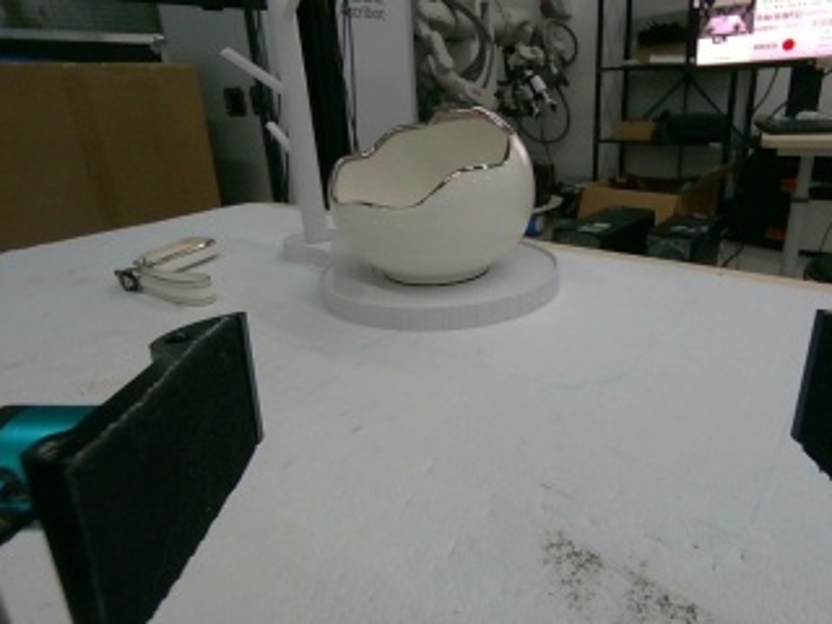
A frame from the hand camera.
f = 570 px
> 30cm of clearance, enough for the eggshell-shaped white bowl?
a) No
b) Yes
b) Yes
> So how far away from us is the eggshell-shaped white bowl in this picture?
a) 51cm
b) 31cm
b) 31cm
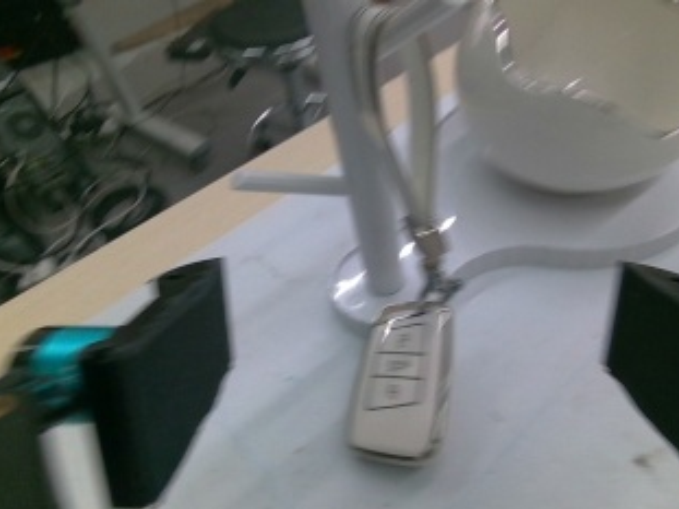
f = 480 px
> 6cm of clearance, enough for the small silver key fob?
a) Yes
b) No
a) Yes
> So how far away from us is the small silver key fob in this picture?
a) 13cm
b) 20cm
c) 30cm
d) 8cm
b) 20cm
